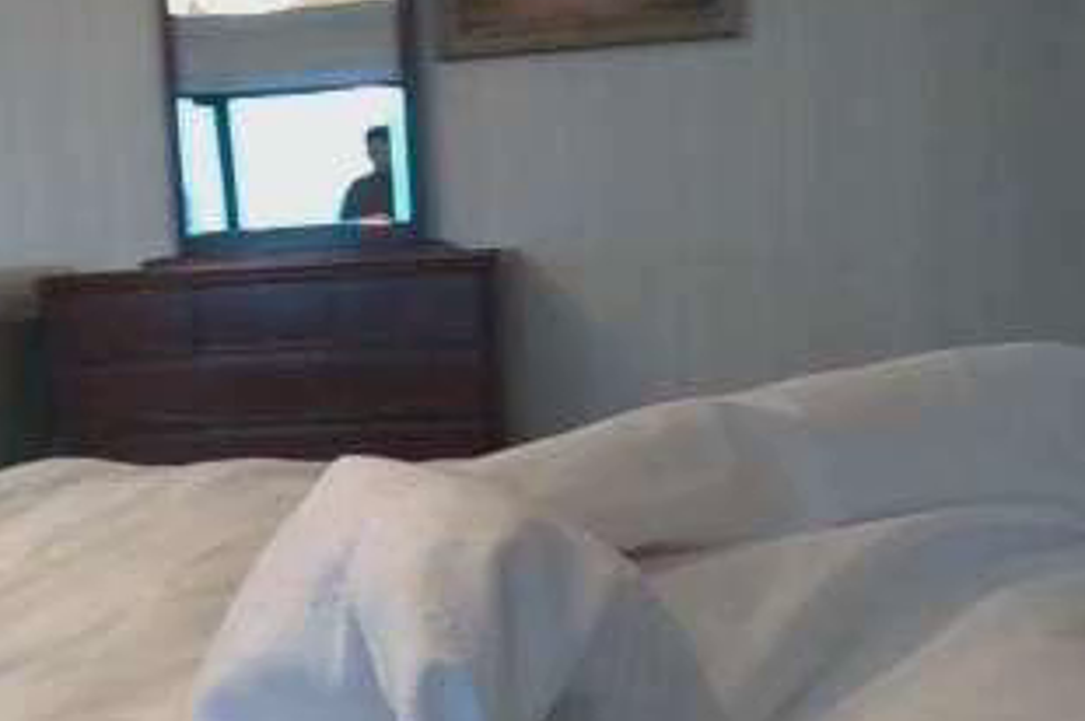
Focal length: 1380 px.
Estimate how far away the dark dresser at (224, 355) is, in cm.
348.1
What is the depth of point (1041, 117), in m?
3.465
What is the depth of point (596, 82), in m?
3.620
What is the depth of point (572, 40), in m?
3.604
